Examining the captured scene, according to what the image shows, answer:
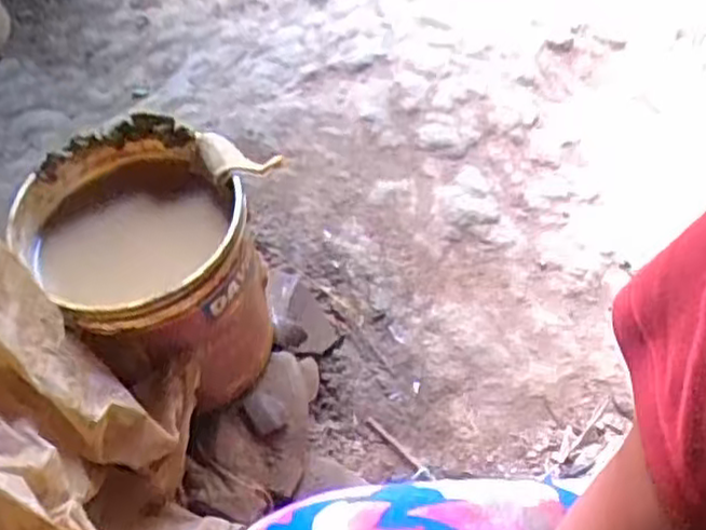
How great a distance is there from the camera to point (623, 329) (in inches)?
11.00

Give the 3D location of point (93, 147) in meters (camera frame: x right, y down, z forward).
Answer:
(-0.196, -0.089, 0.586)

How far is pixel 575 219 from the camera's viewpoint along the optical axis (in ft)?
2.899

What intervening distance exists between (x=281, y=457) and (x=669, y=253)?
50.8cm

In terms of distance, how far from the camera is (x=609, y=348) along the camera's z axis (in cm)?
82.5

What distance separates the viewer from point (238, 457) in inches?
26.60

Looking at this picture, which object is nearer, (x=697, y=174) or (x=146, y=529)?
(x=146, y=529)

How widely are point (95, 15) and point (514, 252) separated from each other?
59.8 centimetres

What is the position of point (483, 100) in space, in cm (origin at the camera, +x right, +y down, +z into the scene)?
(15.4, -19.5, 90.6)

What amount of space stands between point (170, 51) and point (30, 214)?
0.411m

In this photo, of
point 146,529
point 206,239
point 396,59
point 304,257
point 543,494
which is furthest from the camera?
point 396,59

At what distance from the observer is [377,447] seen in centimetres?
76.6

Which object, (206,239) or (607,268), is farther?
(607,268)

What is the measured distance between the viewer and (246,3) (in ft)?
3.241

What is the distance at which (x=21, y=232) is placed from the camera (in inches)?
22.30

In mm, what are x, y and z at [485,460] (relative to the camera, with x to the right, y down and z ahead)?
(138, 204, 789)

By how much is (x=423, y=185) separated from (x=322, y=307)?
19.6 cm

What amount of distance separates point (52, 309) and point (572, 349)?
0.546 metres

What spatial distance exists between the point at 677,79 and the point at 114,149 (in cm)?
78.6

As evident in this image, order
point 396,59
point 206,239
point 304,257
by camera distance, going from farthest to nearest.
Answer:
point 396,59
point 304,257
point 206,239

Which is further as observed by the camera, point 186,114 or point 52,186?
point 186,114

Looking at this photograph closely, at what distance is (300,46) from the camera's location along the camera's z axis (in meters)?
0.901

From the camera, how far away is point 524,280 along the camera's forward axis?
84.6 centimetres
